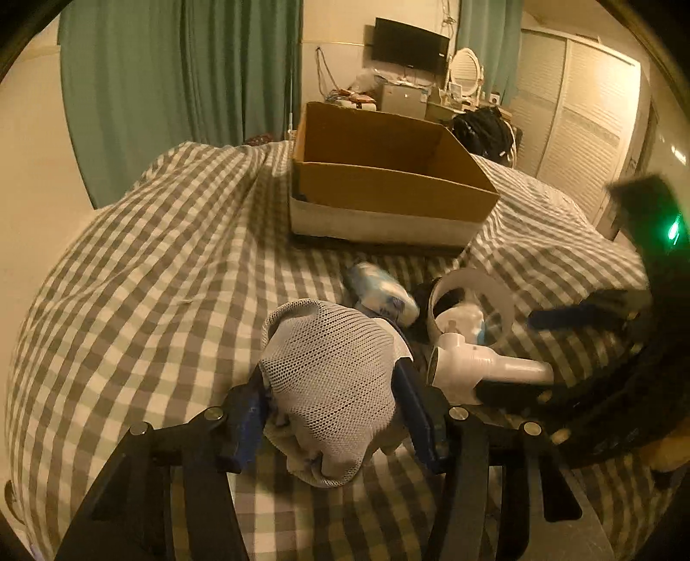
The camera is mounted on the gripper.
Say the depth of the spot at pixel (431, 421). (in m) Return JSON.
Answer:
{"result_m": 0.071}
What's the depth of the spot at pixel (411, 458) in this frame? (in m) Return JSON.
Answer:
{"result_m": 0.138}
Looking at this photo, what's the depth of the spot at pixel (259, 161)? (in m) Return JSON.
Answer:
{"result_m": 0.400}
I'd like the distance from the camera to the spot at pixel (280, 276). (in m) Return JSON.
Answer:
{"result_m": 0.229}
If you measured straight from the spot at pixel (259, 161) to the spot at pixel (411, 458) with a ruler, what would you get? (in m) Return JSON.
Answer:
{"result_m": 0.455}
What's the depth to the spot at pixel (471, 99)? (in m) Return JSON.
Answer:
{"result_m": 1.661}
